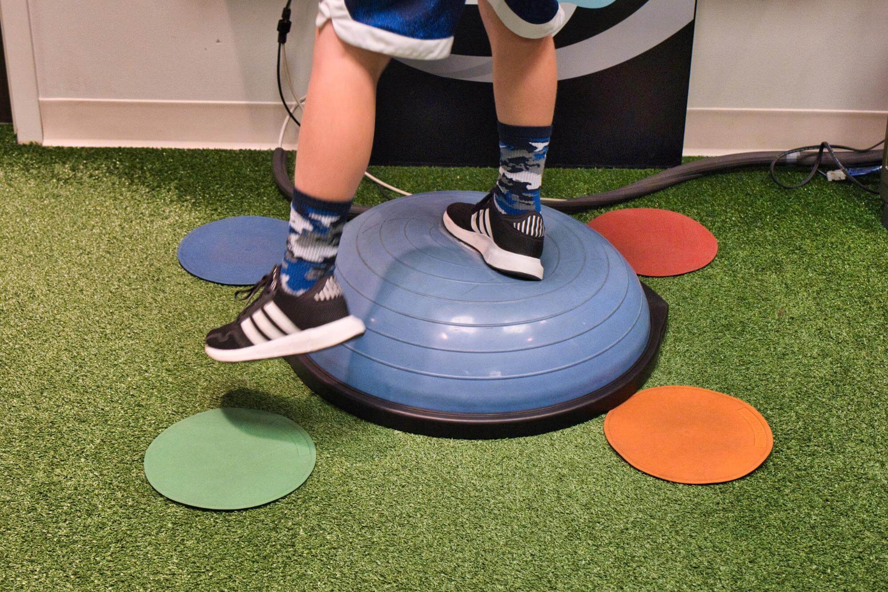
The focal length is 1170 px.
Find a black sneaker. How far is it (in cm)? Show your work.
Position in the image: (284, 322)
Endpoints: (206, 340), (346, 308)
Size in pixels = √((346 − 206)² + (340 − 308)²) = 144 px
Real size ≈ 21.7 cm
Depth = focal length × real size / size in pixels = 1170 × 21.7 / 144 = 176.3 cm
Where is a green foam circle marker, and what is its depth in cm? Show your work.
Position in the image: (230, 459)
Endpoints: (145, 466), (313, 452)
Size in pixels = √((313 − 145)² + (466 − 452)²) = 169 px
Real size ≈ 26.0 cm
Depth = focal length × real size / size in pixels = 1170 × 26.0 / 169 = 180.0 cm
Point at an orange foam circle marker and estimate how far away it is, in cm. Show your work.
Position in the image: (688, 434)
Endpoints: (605, 425), (772, 445)
Size in pixels = √((772 − 605)² + (445 − 425)²) = 168 px
Real size ≈ 26.9 cm
Depth = focal length × real size / size in pixels = 1170 × 26.9 / 168 = 187.3 cm
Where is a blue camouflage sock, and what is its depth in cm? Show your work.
Position in the image: (311, 240)
Endpoints: (295, 294), (323, 200)
Size in pixels = √((323 − 295)² + (294 − 200)²) = 98 px
Real size ≈ 14.5 cm
Depth = focal length × real size / size in pixels = 1170 × 14.5 / 98 = 173.1 cm
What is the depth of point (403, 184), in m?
2.715
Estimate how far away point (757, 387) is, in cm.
201.0
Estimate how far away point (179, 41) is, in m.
2.772
